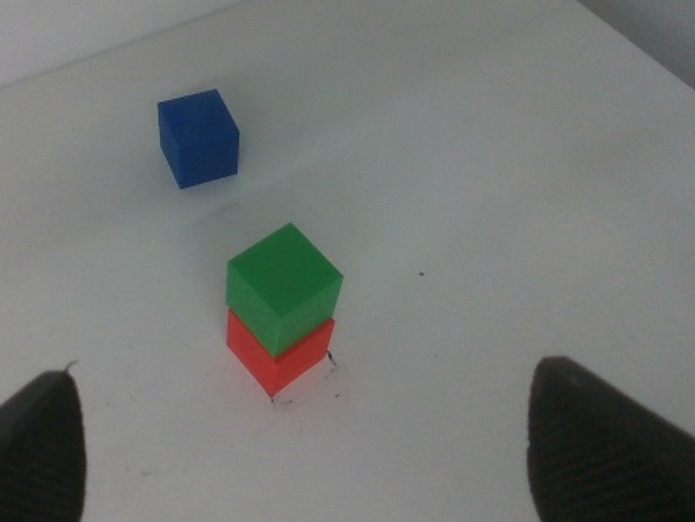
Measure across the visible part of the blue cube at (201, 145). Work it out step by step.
Actual span: about 6.9 cm
Opposite edges: (188, 96), (210, 180)
Span in the image = sqrt((210 - 188)^2 + (180 - 96)^2) = 87 px
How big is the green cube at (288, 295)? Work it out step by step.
Actual span: about 6.5 cm
Opposite edges: (249, 248), (316, 327)
Span in the image = sqrt((316 - 249)^2 + (327 - 248)^2) = 104 px
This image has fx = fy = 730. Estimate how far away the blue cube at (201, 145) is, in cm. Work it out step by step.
Distance from the camera = focal length * actual span / span in the image = 730 * 6.9 / 87 = 57.9 cm
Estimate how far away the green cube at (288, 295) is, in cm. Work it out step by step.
Distance from the camera = focal length * actual span / span in the image = 730 * 6.5 / 104 = 45.6 cm
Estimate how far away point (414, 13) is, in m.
0.730
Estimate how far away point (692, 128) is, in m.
0.658
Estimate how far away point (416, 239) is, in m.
0.572
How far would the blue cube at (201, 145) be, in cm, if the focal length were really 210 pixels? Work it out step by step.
Distance from the camera = focal length * actual span / span in the image = 210 * 6.9 / 87 = 16.7 cm
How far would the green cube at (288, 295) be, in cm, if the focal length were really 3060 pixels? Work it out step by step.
Distance from the camera = focal length * actual span / span in the image = 3060 * 6.5 / 104 = 191.2 cm
